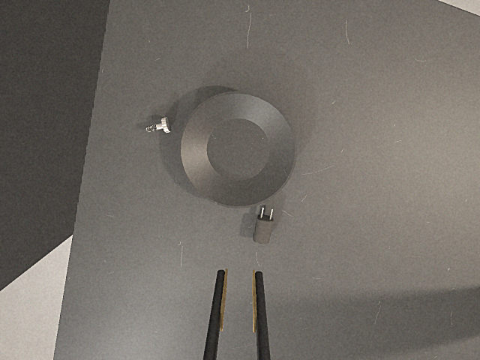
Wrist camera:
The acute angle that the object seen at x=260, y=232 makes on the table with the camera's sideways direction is 80 degrees.
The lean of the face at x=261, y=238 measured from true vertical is 88 degrees.
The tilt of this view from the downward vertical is 17 degrees.
